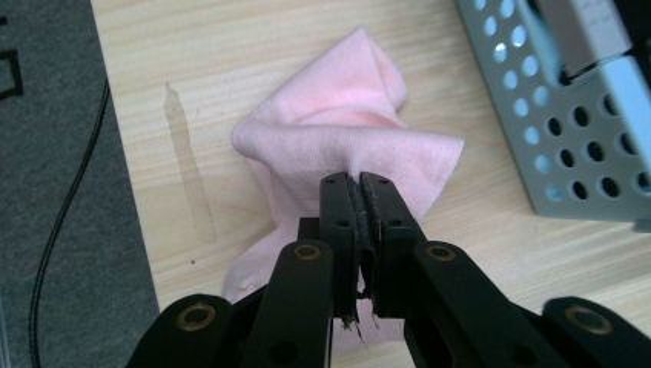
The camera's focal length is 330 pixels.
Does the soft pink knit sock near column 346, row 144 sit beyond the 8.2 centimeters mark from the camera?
yes
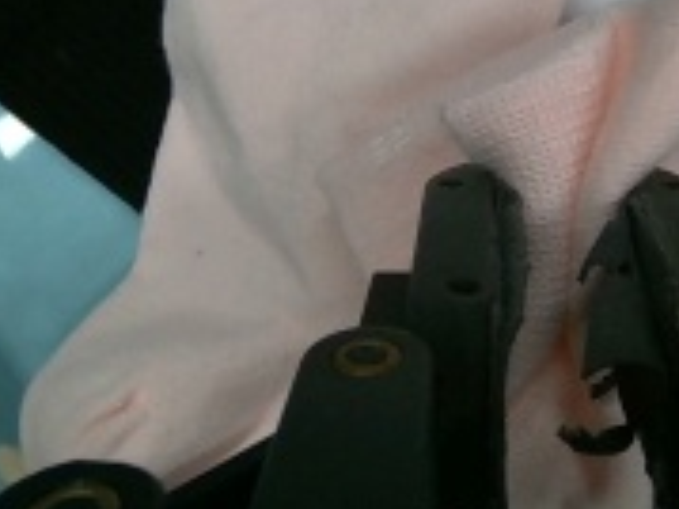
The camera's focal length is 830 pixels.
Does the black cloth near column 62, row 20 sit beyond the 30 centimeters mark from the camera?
no
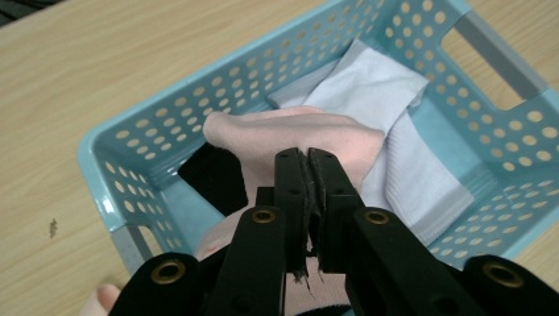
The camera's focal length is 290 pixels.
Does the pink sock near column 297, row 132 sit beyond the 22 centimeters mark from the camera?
no
